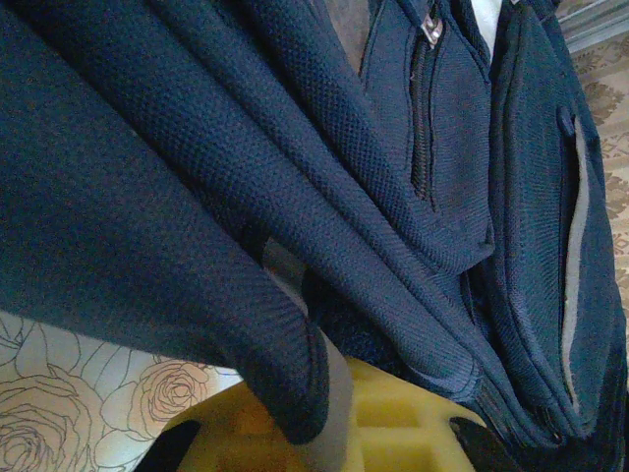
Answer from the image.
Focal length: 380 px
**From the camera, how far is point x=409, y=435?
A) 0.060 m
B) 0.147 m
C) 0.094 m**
A

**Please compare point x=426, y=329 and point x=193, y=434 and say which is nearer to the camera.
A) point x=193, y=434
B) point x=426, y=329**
A

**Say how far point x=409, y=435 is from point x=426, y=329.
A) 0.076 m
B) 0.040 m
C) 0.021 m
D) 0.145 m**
B

